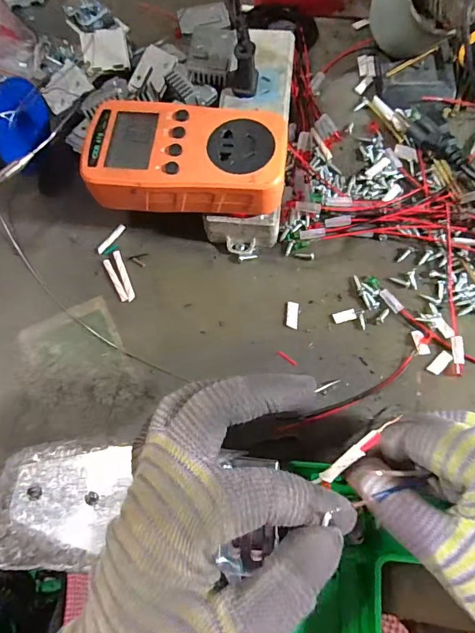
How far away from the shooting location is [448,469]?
178mm

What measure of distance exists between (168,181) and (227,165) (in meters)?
0.04

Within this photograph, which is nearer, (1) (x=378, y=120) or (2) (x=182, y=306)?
(2) (x=182, y=306)

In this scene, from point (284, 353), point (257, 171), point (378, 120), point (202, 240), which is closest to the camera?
point (257, 171)

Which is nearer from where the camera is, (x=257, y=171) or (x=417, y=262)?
(x=257, y=171)

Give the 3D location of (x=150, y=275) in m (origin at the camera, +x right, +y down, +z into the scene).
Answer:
(-0.064, -0.030, 0.302)

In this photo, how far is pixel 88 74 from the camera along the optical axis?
32.9cm

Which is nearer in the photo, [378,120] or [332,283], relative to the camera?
[332,283]

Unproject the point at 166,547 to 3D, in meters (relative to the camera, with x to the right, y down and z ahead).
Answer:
(-0.025, 0.083, 0.148)

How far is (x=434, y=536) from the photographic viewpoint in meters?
0.18

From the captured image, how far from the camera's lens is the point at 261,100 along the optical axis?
1.023 feet

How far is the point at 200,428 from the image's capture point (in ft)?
0.59

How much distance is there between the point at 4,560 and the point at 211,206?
232 millimetres

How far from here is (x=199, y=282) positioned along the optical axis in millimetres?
301

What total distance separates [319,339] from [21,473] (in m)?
0.20

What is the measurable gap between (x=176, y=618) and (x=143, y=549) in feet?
0.08

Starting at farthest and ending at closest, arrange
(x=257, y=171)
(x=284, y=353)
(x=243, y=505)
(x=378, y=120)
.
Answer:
(x=378, y=120), (x=284, y=353), (x=257, y=171), (x=243, y=505)

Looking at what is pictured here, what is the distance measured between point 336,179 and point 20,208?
9.80 inches

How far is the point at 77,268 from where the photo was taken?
302 mm

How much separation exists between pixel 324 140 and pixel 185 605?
1.061 ft

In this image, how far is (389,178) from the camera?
0.32 meters

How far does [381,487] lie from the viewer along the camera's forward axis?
0.641ft

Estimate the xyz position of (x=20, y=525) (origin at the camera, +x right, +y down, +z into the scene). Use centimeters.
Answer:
(-12.1, 11.7, 22.8)
